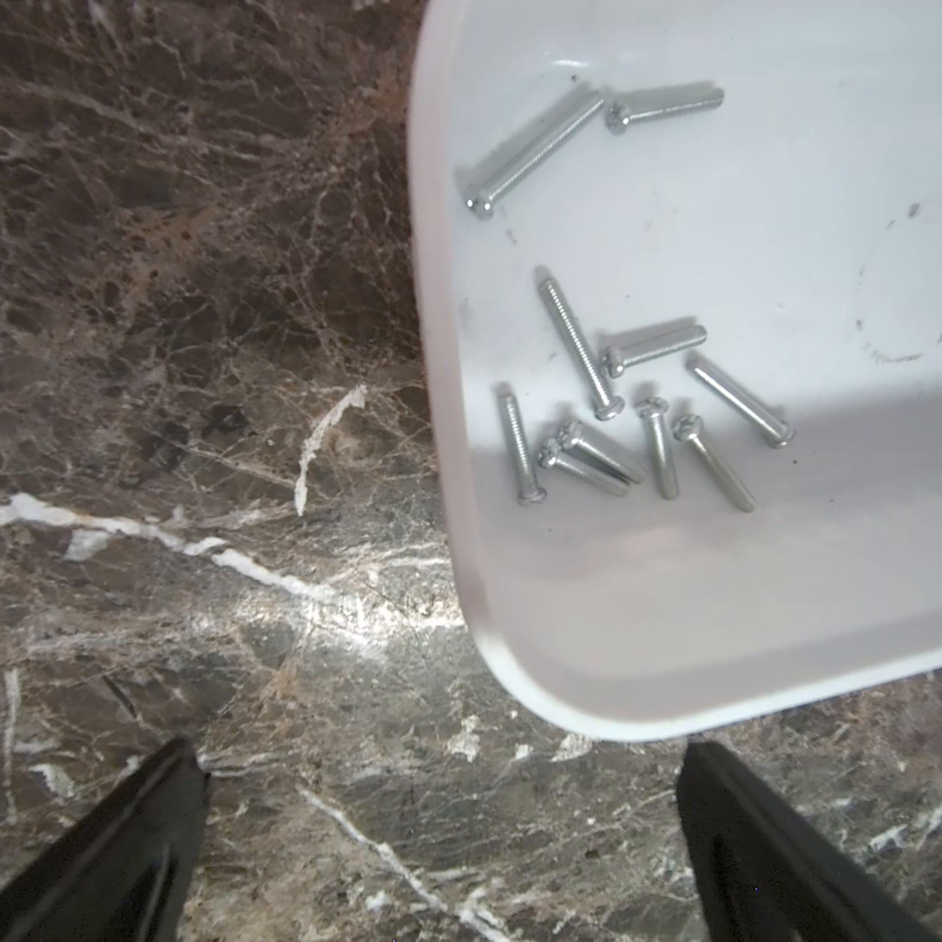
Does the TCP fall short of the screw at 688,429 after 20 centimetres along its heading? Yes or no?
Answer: no
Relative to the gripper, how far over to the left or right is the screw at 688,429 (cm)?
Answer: 7.6 centimetres to the right
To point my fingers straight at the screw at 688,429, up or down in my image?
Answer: up
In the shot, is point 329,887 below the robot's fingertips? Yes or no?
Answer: yes
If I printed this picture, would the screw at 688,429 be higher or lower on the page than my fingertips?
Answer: higher
